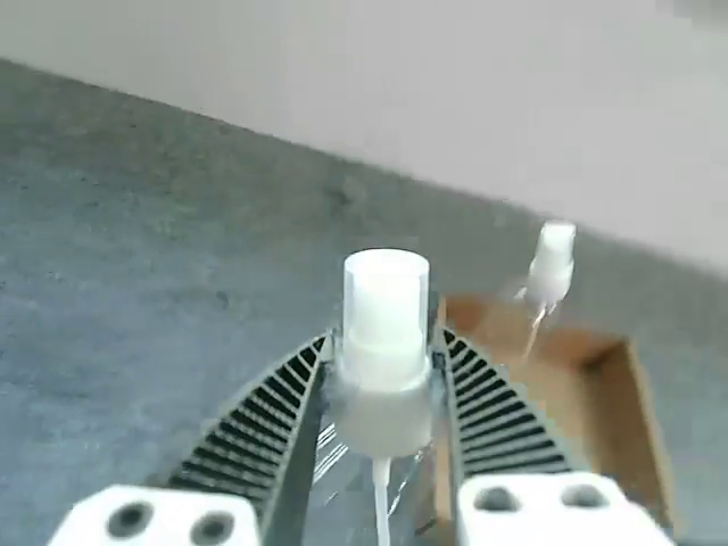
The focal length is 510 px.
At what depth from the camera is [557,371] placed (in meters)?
0.397

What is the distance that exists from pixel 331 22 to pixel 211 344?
0.878 feet

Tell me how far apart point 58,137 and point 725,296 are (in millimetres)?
634

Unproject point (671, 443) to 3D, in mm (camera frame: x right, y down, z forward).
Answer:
(229, 126, 383)

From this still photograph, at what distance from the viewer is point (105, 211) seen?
39.8 cm

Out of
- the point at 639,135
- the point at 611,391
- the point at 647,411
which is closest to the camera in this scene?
the point at 647,411

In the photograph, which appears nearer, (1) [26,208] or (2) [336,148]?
(1) [26,208]

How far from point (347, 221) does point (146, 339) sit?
0.635 ft

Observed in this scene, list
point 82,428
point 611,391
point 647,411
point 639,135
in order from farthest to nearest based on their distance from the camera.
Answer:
point 639,135 → point 611,391 → point 647,411 → point 82,428

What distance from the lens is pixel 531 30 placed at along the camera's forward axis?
0.397 m

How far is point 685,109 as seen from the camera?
0.427 m

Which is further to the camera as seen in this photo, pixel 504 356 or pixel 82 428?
pixel 504 356

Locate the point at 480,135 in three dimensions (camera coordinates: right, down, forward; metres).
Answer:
(0.107, -0.125, 0.468)

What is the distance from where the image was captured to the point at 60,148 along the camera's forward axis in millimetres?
429

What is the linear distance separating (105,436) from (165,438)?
0.107 feet

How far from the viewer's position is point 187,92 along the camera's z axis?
47.1 centimetres

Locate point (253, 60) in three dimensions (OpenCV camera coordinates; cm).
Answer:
(-9.4, -18.2, 44.3)

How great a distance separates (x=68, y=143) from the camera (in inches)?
17.12

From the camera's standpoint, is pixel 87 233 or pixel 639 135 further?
pixel 639 135

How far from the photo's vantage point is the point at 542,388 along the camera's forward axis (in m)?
0.385

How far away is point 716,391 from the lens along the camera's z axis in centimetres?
42.5

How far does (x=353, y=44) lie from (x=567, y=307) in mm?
286

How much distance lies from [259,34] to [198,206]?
151mm
